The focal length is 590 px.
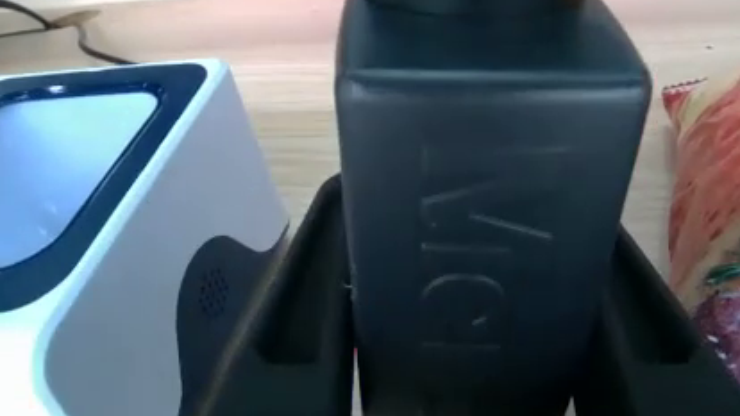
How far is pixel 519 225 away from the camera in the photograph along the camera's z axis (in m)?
0.071

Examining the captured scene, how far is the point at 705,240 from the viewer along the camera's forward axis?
14.0 centimetres

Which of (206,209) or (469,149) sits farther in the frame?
(206,209)

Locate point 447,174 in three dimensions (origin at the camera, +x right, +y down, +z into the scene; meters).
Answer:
(0.009, -0.004, 0.068)

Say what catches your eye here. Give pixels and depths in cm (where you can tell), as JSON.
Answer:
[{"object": "scanner", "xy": [22, 249]}, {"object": "bottle", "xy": [478, 249], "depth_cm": 7.4}]

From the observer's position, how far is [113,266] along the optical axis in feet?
0.430

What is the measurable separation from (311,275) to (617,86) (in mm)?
56

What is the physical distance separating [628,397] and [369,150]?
0.046 m

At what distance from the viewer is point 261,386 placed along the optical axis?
7.5cm

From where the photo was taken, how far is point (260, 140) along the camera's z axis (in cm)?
28.3

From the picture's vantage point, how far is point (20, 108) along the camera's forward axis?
0.188 m

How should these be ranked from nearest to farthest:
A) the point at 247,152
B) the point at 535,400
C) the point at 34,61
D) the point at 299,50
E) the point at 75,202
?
the point at 535,400
the point at 75,202
the point at 247,152
the point at 299,50
the point at 34,61

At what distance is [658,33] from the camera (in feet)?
0.948

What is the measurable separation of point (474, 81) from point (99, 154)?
0.437ft

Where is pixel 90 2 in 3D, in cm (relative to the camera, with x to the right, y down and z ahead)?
(-25.5, -18.9, 55.3)

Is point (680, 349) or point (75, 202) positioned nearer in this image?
point (680, 349)

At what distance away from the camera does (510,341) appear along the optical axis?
84mm

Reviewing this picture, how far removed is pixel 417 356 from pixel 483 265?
0.80 inches
